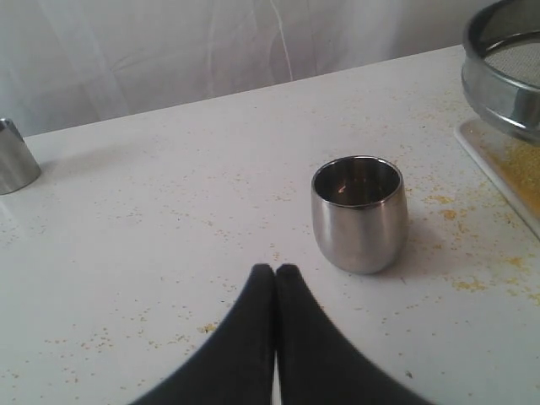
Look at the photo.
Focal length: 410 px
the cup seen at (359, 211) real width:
2.7 in
